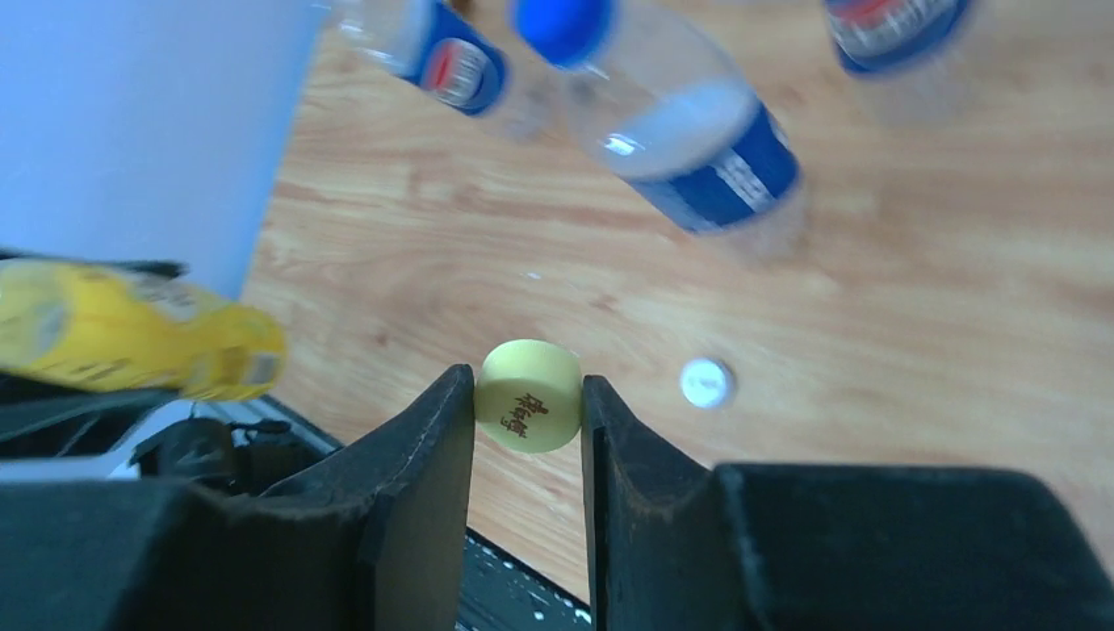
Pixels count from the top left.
Which direction should the white cap at <706, 375> be nudged, left or right, to bring it sideways toward the yellow bottle at <109, 329> in the picture?
left
To make the white cap at <706, 375> bump the yellow cap at <527, 384> by a sideways shove, should the shove go leftward or rightward, as the camera sees it?
leftward
Sweeping across the image from its right edge, which of the yellow bottle at <109, 329> or the yellow cap at <527, 384> would the gripper draw level with first?
the yellow cap
Which direction should the yellow cap at <527, 384> be pushed, away from the camera or toward the camera, so it ends up the same distance from the lens as the white cap at <706, 375>?
away from the camera
